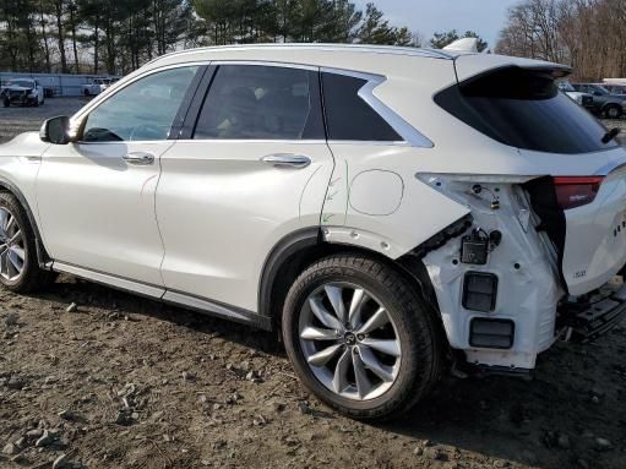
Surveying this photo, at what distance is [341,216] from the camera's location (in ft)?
10.5

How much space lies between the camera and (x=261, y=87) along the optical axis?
374 cm

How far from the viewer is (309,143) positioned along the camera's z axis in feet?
11.2

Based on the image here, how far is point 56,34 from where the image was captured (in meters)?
62.1

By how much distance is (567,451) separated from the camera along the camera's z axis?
316 centimetres

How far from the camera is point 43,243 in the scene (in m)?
4.74

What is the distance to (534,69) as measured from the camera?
3.32 m

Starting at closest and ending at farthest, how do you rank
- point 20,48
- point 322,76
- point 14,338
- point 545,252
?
point 545,252
point 322,76
point 14,338
point 20,48

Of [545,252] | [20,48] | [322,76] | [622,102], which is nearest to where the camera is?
[545,252]

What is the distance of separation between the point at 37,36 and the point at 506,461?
65.9 m

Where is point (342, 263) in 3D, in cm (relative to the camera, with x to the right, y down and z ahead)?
(14, 14, 322)

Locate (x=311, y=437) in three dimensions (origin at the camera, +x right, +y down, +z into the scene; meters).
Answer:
(-0.01, 0.99, 3.23)

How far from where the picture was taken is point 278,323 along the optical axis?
3.69m

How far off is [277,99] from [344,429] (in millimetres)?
1777

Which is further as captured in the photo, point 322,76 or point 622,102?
point 622,102

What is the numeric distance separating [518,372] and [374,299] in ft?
2.41

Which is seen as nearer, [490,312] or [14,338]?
[490,312]

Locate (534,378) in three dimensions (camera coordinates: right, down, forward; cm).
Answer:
(130, 85, 390)

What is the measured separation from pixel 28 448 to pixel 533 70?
3024 mm

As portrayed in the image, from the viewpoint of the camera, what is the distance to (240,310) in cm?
373

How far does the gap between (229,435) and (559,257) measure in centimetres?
175

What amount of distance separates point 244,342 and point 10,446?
1.60 meters

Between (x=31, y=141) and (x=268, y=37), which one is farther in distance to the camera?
(x=268, y=37)
